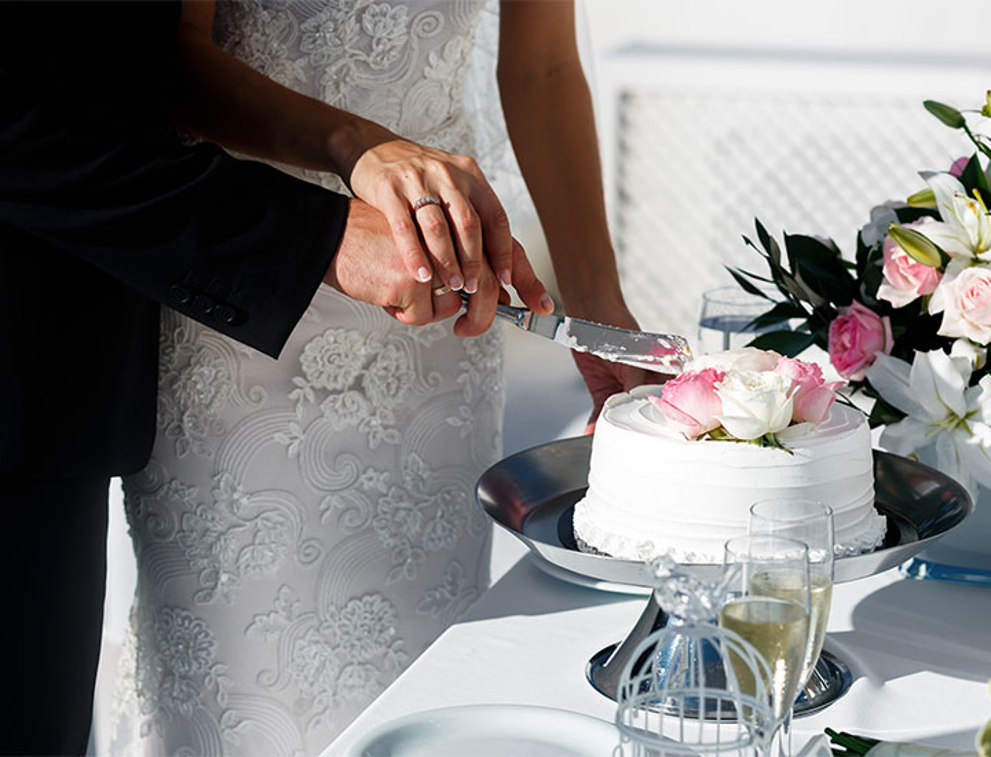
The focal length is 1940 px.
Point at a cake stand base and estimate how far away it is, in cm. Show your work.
Pixel: (805, 702)
Endpoints: (585, 669), (849, 686)
Size in the image = √((849 - 585)² + (686 - 669)²) = 265 px
Physical size ≈ 21.1 cm
Distance from the camera = focal length × physical size / size in the image = 1940 × 21.1 / 265 = 154.5 cm
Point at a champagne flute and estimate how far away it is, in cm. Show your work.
Pixel: (819, 553)
Endpoints: (792, 500), (811, 676)
Size in the image = √((811 - 792)² + (676 - 500)²) = 177 px
Physical size ≈ 12.5 cm
Distance from the camera = focal length × physical size / size in the image = 1940 × 12.5 / 177 = 137.0 cm
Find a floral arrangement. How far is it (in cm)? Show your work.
Pixel: (746, 398)
Endpoints: (651, 401), (834, 395)
Size in the image = √((834 - 651)² + (401 - 395)²) = 183 px
Physical size ≈ 14.7 cm
Distance from the camera = focal length × physical size / size in the image = 1940 × 14.7 / 183 = 155.8 cm
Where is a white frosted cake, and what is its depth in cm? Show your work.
Pixel: (717, 481)
Endpoints: (588, 489), (871, 475)
Size in the image = √((871 - 588)² + (489 - 475)²) = 283 px
Physical size ≈ 23.0 cm
Distance from the camera = focal length × physical size / size in the image = 1940 × 23.0 / 283 = 157.7 cm
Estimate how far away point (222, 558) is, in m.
1.986
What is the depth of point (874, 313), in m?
1.775
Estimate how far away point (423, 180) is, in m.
1.669
